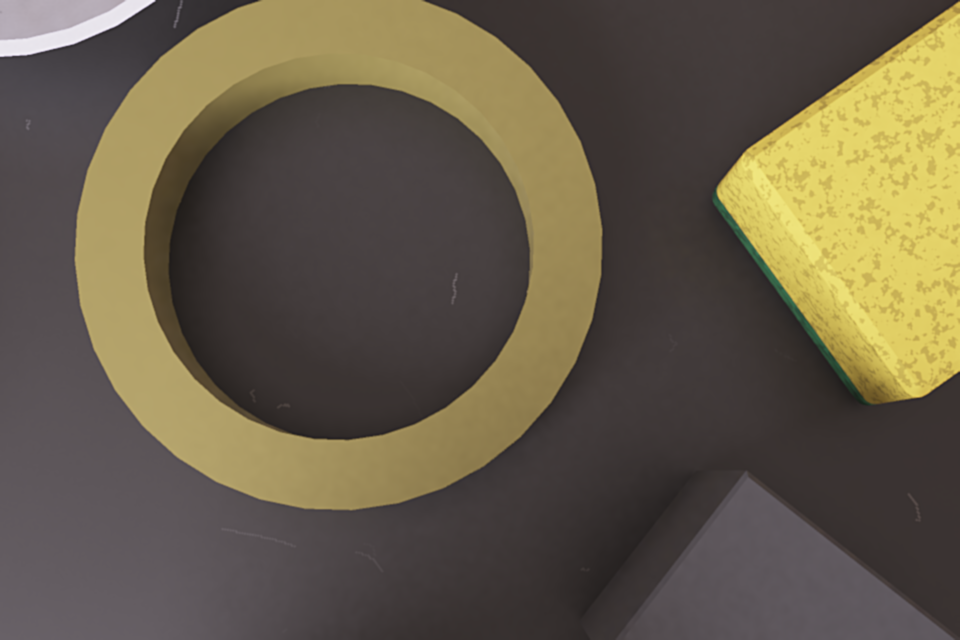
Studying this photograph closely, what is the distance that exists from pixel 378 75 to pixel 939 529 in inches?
5.85

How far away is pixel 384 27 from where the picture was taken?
306mm

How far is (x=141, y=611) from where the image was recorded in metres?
0.319

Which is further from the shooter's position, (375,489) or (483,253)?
(483,253)

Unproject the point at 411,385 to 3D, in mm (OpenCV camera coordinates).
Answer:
(-14, 14, 324)

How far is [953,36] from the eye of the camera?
28.9cm

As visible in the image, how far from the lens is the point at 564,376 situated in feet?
0.983

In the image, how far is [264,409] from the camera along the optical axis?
32.3 centimetres

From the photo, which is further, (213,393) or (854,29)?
(854,29)

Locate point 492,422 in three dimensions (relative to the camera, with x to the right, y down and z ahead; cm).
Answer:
(0.2, 2.0, 29.9)

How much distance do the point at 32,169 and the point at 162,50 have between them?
0.037m

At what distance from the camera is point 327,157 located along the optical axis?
32.8 cm

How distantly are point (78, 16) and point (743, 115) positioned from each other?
0.139 metres

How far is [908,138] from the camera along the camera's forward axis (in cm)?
28.7

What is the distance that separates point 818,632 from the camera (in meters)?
0.255

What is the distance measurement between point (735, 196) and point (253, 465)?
10.8 centimetres

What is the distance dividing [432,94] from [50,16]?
0.260 ft

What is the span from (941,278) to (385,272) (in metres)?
0.112

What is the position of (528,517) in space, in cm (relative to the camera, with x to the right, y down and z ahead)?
(1.0, 4.1, 32.1)

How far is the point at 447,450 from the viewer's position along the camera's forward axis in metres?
0.298
